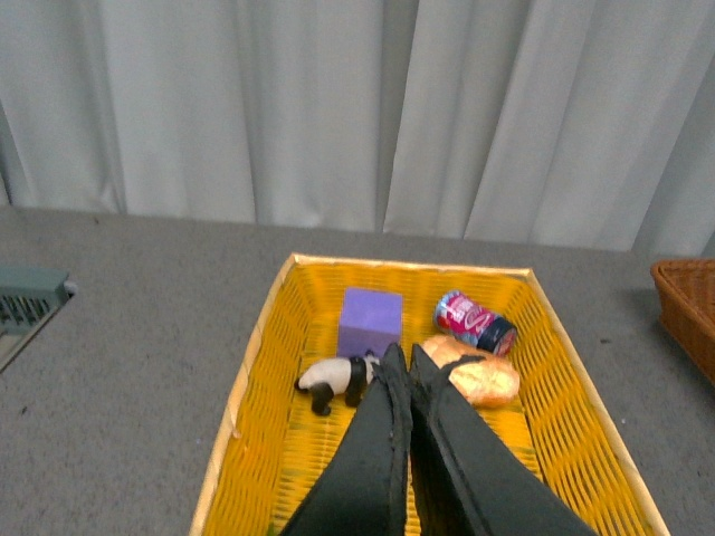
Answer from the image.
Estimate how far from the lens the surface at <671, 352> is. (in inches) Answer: 20.2 inches
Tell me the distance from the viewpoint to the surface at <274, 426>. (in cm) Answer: 37.5 centimeters
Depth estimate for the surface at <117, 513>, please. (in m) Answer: 0.331 meters
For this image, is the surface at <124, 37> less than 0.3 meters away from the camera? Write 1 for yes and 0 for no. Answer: 0
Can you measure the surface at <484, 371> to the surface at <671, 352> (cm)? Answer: 27.8 centimeters
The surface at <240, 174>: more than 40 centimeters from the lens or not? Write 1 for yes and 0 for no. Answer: 1
